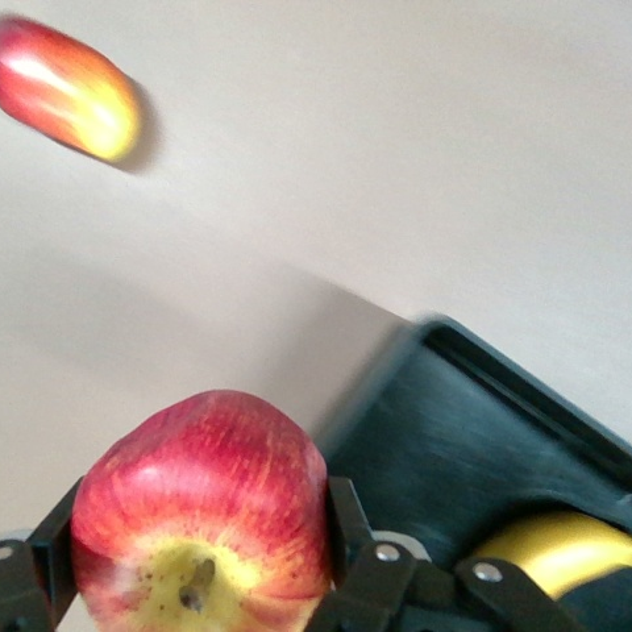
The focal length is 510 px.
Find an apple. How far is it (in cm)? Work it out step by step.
Location: (202, 507)
Edge pixels: (73, 510), (325, 510)
Apparent size = 325 − 73 = 252 px
True size ≈ 6.5 cm
Depth = focal length × true size / apparent size = 510 × 6.5 / 252 = 13.2 cm
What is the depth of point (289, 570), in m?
0.123
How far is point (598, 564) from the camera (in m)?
0.307
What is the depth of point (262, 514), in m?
0.123
